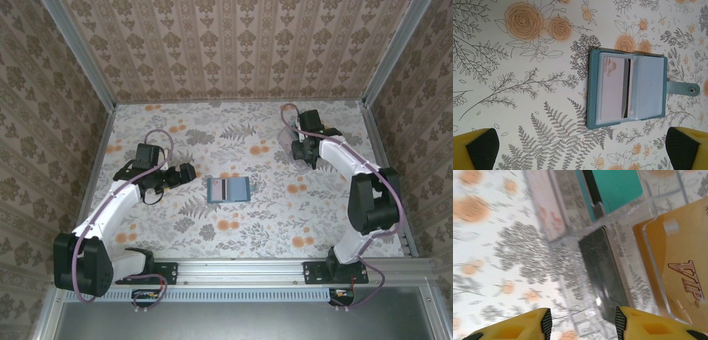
Would you say the pale card @ <611, 87> is less than 30 centimetres from the gripper's fingertips? Format: JSON
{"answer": true}

After a 30 centimetres push forward along its pointing axis, is the end effector still shy of the card holder @ <626, 89>? Format: JSON
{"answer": false}

In order to align with the card holder @ <626, 89>, should the arm translate left or right? Format: JSON
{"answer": "right"}

